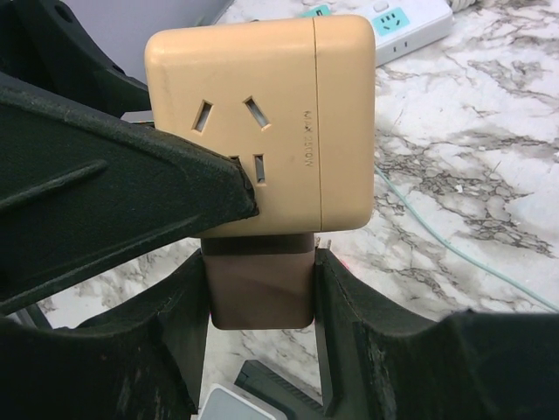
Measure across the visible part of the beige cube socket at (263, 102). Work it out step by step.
Physical size: about 5.6 cm
Endpoints: (257, 22), (273, 234)
Size in the image = sqrt((273 - 257)^2 + (234 - 22)^2) = 213 px
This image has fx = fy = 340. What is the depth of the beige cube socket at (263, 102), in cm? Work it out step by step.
Depth = focal length * physical size / size in the image = 340 * 5.6 / 213 = 8.9 cm
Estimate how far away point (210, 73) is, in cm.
8.6
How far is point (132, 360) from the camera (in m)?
0.063
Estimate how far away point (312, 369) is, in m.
0.310
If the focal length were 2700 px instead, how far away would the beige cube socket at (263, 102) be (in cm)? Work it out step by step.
Depth = focal length * physical size / size in the image = 2700 * 5.6 / 213 = 71.0 cm
